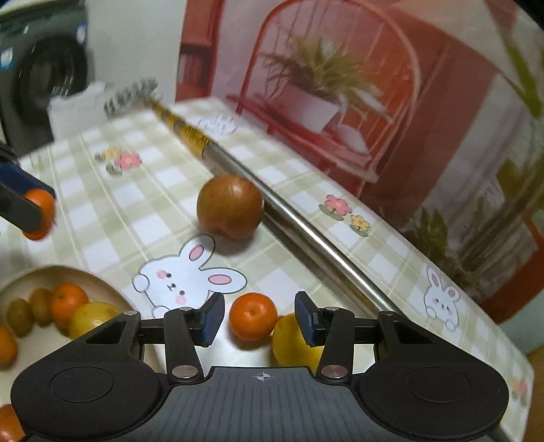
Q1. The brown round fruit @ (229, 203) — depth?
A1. 22.5 centimeters

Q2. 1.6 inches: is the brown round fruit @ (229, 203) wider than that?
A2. yep

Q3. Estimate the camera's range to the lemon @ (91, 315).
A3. 13.7 centimeters

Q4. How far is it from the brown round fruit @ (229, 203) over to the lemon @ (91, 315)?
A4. 14.7 centimeters

